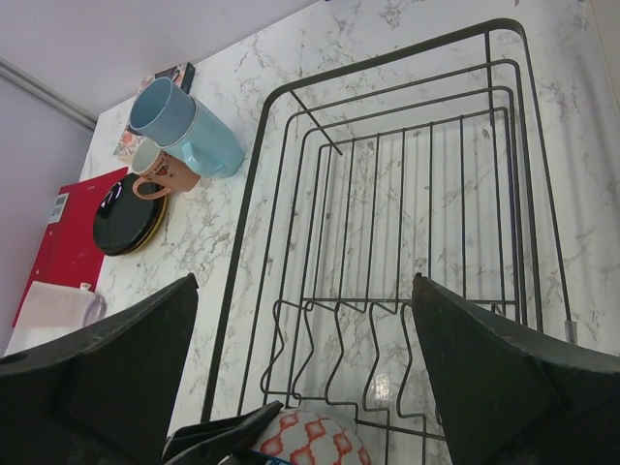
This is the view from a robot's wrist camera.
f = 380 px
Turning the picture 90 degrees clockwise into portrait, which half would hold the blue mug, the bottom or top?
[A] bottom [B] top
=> B
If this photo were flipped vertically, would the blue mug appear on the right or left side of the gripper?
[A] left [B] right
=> A
